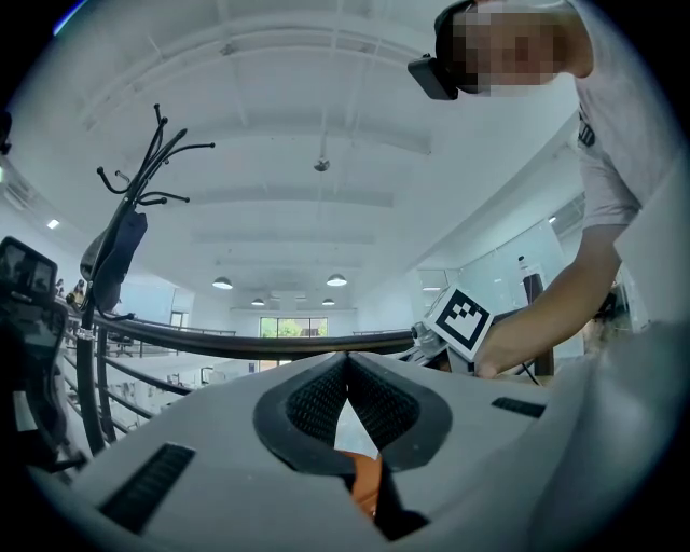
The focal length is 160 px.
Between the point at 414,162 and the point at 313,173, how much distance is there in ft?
6.461

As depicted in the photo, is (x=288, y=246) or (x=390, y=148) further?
(x=288, y=246)

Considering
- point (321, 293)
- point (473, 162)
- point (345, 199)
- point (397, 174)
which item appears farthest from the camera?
point (321, 293)

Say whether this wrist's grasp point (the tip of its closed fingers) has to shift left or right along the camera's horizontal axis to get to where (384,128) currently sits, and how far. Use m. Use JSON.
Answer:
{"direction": "right", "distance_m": 0.587}

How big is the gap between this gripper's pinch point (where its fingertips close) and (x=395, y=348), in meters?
0.506

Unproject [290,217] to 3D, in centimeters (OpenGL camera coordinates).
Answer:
(-141.0, 148.6, -383.5)

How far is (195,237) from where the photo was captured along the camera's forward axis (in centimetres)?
376.3

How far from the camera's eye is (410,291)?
13.181 ft

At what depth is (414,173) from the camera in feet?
9.455

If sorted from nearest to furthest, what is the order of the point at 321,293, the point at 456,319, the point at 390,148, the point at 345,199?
the point at 456,319 → the point at 390,148 → the point at 345,199 → the point at 321,293

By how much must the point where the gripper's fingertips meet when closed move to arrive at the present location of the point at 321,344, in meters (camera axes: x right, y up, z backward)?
(-0.092, -0.174, -0.411)

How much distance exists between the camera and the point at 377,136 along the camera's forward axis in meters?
2.188

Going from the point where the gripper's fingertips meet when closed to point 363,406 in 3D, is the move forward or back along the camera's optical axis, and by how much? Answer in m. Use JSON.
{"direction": "back", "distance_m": 0.025}

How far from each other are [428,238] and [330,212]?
7.653ft

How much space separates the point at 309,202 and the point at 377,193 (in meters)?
1.549

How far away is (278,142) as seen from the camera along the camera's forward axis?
2153 mm

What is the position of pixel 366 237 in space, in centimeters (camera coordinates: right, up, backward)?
(56.8, 117.0, -481.3)

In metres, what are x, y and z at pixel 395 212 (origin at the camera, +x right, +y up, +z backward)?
(1.226, 1.631, -3.939)

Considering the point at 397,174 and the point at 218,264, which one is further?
the point at 218,264

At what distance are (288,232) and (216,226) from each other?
203.9 cm

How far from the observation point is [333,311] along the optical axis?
21.353 ft

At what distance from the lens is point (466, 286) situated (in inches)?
162.16

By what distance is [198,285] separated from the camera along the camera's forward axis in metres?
4.382

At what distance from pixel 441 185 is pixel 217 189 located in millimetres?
4491

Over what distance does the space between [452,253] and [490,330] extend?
14.749 feet

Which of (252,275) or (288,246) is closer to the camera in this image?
(288,246)

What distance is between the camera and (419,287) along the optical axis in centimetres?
402.2
